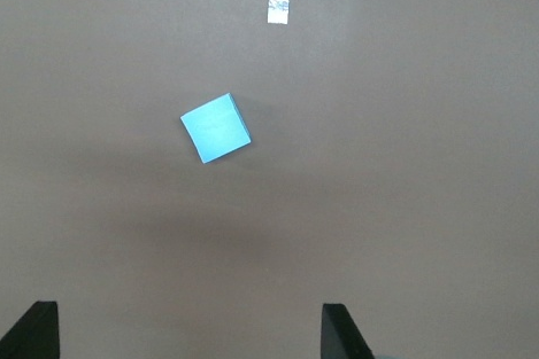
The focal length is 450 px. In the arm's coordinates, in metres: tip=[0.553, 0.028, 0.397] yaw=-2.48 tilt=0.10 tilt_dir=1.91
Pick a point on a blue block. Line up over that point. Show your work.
Blue block: at (217, 130)
Going straight down, the gripper lands at: (220, 141)
Gap right in the image ≈ -0.003 m
Gap up in the image ≈ 0.014 m
Image right, in the arm's axes = (cos(yaw), sin(yaw)) = (cos(-2.48), sin(-2.48)) = (-0.789, -0.614)
Image up, in the arm's axes = (-sin(yaw), cos(yaw)) = (0.614, -0.789)
Move = gap right * image right + gap up * image up = -0.003 * (-0.789, -0.614) + 0.014 * (0.614, -0.789) = (0.011, -0.009) m
Target = tip + move = (0.553, 0.028) + (0.011, -0.009) = (0.564, 0.019) m
Distance to move = sqrt(0.011^2 + (-0.009)^2) = 0.014 m
Lined up already (within 0.02 m)? 0.014 < 0.02, so yes
